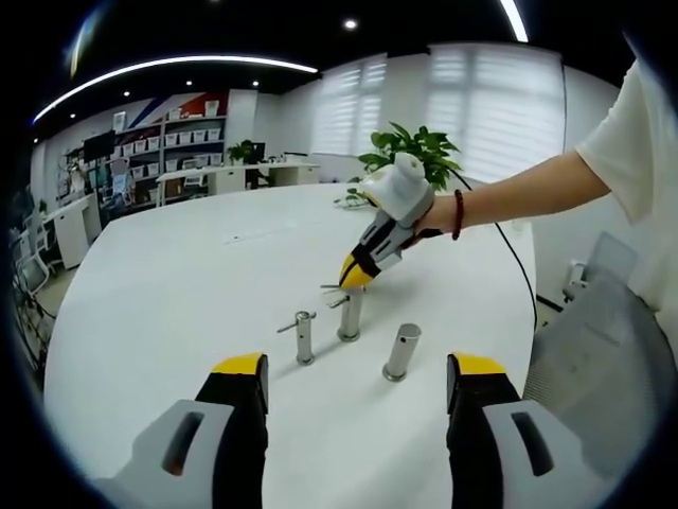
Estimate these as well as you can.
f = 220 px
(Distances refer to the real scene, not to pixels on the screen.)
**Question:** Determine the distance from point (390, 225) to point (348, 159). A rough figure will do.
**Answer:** Around 339cm.

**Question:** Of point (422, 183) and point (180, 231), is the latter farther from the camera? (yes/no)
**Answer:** yes

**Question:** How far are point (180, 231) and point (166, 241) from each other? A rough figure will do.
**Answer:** Somewhere around 7cm.

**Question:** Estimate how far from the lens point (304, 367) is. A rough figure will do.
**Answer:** Roughly 21cm.

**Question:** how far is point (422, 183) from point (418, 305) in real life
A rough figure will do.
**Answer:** It comes to 18cm.

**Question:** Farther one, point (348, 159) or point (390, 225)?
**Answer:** That's point (348, 159).

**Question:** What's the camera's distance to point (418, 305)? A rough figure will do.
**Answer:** The camera is 32cm from point (418, 305).

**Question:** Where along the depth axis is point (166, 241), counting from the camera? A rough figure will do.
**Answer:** It's 41cm away.

